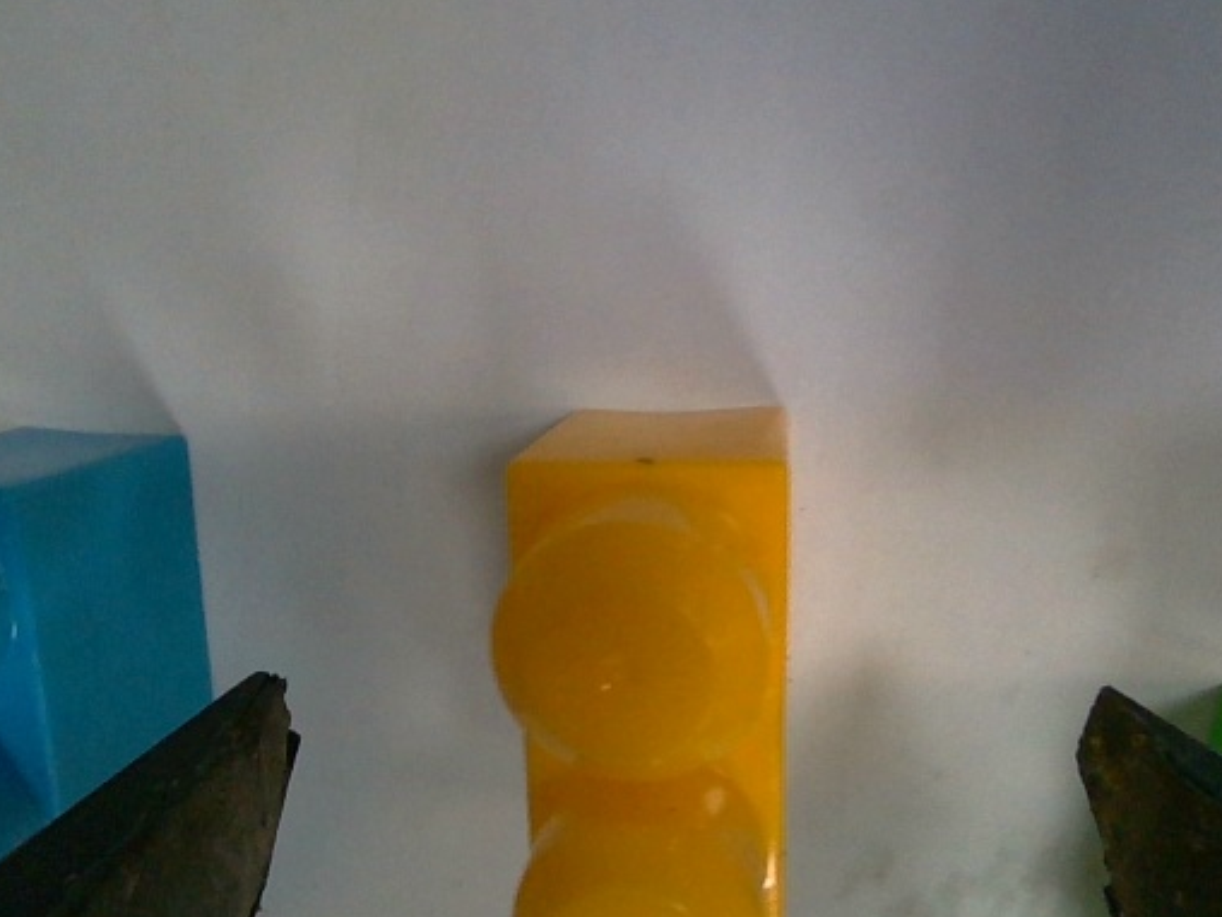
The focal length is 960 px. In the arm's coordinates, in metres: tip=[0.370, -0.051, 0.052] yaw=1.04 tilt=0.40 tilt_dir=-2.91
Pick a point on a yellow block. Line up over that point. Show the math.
Yellow block: at (645, 728)
Going straight down, the gripper lands at: (680, 710)
Offset right in the image ≈ -0.003 m
Offset up in the image ≈ 0.001 m
Image right, in the arm's axes = (cos(yaw), sin(yaw)) = (cos(1.04), sin(1.04)) = (0.506, 0.862)
Image up, in the arm's axes = (-sin(yaw), cos(yaw)) = (-0.862, 0.506)
Move = offset right × image right + offset up × image up = -0.003 × (0.506, 0.862) + 0.001 × (-0.862, 0.506) = (-0.002, -0.002) m
Target = tip + move = (0.370, -0.051) + (-0.002, -0.002) = (0.368, -0.053) m
Distance to move = √((-0.002)² + (-0.002)²) = 0.003 m
Lined up before the move (within 0.02 m)? 0.003 < 0.02, so yes
